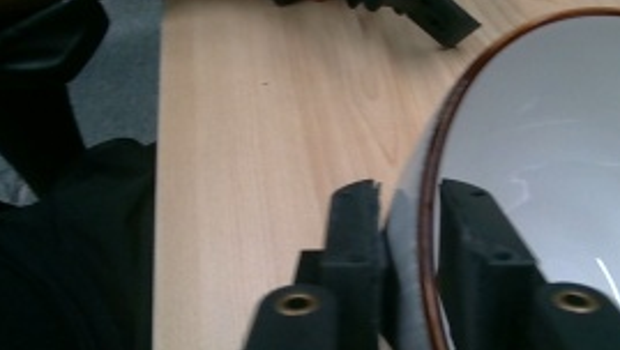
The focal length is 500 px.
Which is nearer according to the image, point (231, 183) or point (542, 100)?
point (542, 100)

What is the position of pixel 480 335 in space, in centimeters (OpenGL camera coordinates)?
(2.6, -2.4, -7.2)

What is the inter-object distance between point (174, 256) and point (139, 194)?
0.098 meters

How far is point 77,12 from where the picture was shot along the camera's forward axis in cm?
37.2

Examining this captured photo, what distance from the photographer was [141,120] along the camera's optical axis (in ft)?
4.180

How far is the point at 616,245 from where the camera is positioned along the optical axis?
0.158 m

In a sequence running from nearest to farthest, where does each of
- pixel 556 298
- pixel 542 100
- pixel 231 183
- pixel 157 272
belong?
pixel 556 298
pixel 542 100
pixel 157 272
pixel 231 183

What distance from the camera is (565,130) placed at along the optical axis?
0.494 feet

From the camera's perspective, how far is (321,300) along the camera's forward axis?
0.068 m

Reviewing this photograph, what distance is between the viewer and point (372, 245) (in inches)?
3.15

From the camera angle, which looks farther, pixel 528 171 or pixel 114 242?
pixel 114 242

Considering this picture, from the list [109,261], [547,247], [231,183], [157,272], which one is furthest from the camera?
[109,261]

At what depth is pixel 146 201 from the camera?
0.333 metres

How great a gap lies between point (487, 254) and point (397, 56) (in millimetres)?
249

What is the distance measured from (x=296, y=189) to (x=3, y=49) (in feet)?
0.756

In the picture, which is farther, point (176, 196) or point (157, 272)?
point (176, 196)

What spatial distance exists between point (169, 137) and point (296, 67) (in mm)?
86

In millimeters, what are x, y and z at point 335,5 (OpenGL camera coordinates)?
(18, 116, -347)

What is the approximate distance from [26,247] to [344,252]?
0.297 metres

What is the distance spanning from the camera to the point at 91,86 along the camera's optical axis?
1.386 metres

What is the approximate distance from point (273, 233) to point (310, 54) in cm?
13.0

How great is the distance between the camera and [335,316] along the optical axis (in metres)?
0.065

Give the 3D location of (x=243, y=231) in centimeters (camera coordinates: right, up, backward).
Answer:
(-3.2, -2.8, -24.9)
